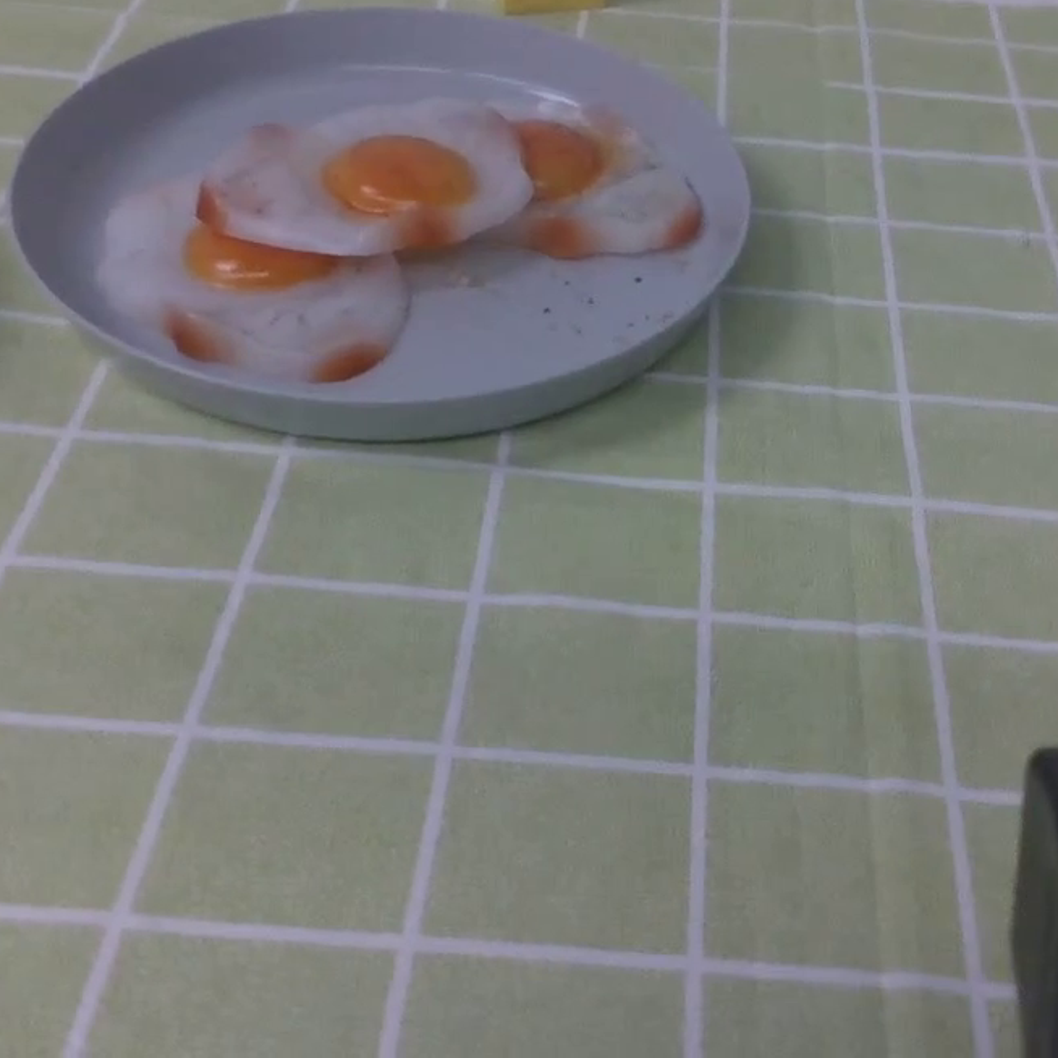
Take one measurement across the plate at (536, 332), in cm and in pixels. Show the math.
True size ≈ 18.3 cm
Edge pixels: (13, 224), (746, 224)
Size in pixels = 746 − 13 = 733 px
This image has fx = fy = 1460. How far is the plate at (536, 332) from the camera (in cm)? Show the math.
Depth = focal length × true size ÷ size in pixels = 1460 × 18.3 ÷ 733 = 36.5 cm
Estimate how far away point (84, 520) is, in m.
0.311
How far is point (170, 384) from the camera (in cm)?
32.9
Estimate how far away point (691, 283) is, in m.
0.386
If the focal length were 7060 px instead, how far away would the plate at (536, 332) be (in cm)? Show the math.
Depth = focal length × true size ÷ size in pixels = 7060 × 18.3 ÷ 733 = 176.3 cm
